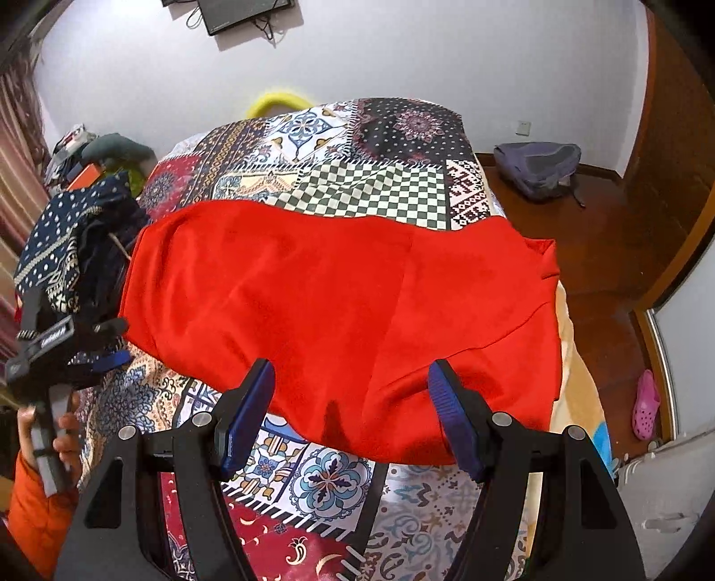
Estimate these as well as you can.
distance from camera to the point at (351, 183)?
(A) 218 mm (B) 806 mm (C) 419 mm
C
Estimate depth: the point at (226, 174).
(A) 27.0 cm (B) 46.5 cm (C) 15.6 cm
B
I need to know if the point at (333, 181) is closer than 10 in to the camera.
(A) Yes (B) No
B
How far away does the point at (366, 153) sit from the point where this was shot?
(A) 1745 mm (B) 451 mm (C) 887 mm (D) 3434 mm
B
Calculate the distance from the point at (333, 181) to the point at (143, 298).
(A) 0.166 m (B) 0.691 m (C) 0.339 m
C
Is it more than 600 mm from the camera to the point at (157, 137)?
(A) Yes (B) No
A
